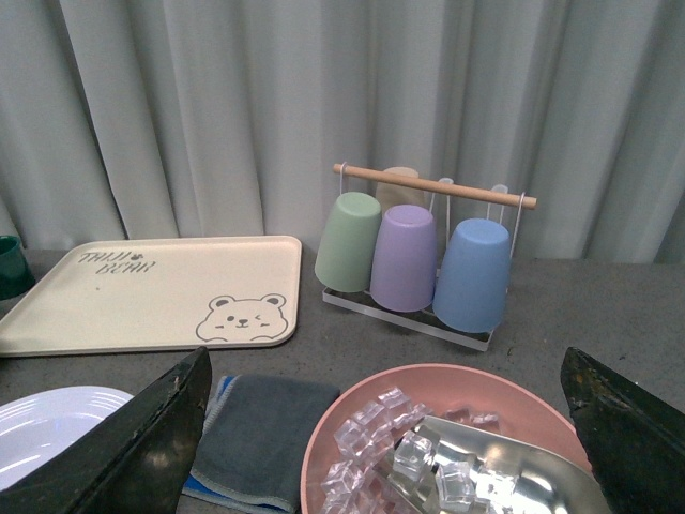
Depth estimate for the spot at (626, 211), please. (in inches)

26.1 inches

What is the distance between the camera and the spot at (508, 45) in inches?

21.9 inches

Quick sanity check: the pink ice bowl at pixel (352, 408) more than 7 inches out from the camera? (yes/no)

yes

The spot at (106, 26) is how far from the camera in inches?

20.4 inches

Say the depth of the spot at (417, 124). (in inches)

23.6 inches

depth check: the spot at (387, 423) vs the spot at (289, 275), which is farther

the spot at (289, 275)

